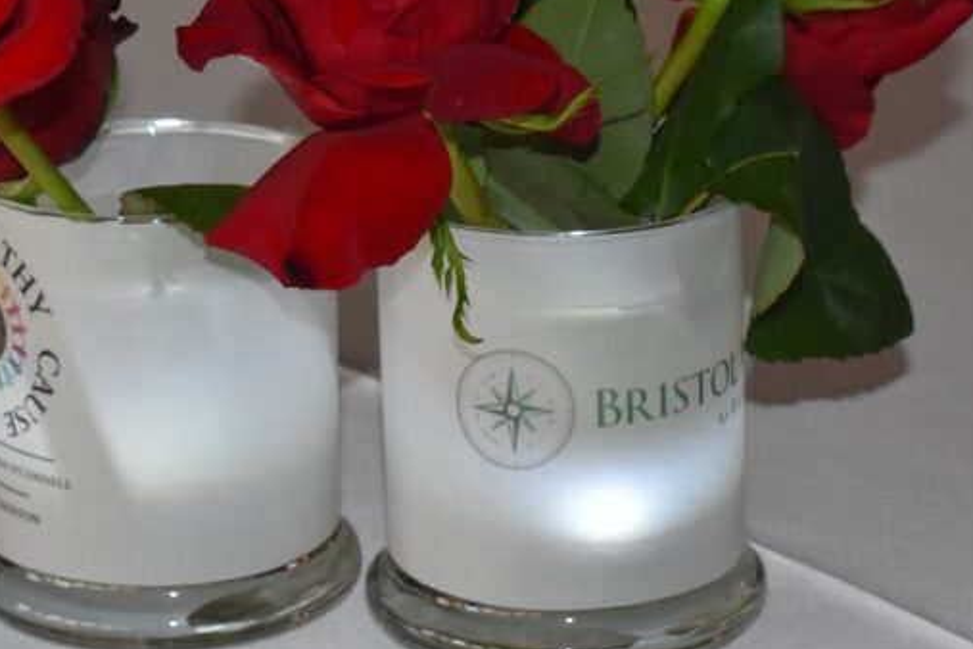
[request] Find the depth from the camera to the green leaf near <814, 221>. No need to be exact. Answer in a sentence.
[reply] The green leaf near <814, 221> sits about 82 cm away.
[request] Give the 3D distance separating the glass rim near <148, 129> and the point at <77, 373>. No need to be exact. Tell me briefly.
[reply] Approximately 8 cm.
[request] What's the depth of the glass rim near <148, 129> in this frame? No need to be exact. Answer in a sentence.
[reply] That's 90 cm.
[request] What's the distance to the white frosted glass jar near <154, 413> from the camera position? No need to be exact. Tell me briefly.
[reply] Around 84 cm.
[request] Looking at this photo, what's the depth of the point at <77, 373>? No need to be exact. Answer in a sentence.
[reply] The camera is 84 cm from the point at <77, 373>.
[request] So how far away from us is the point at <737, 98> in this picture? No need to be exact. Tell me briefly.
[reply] Roughly 82 cm.
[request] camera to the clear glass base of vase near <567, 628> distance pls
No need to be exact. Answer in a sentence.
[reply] It's about 84 cm away.
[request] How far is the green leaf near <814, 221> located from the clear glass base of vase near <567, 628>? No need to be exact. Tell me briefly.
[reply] About 11 cm, straight-line.
